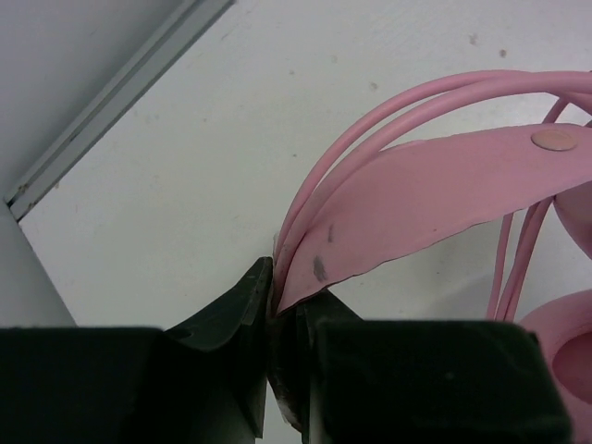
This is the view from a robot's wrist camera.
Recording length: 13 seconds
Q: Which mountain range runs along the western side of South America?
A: The Andes
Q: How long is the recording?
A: 13 seconds
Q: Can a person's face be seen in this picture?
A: No, no face is visible
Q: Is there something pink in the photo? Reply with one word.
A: Yes
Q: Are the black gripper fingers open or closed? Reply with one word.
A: Closed
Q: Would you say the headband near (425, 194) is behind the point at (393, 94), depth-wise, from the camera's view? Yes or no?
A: no
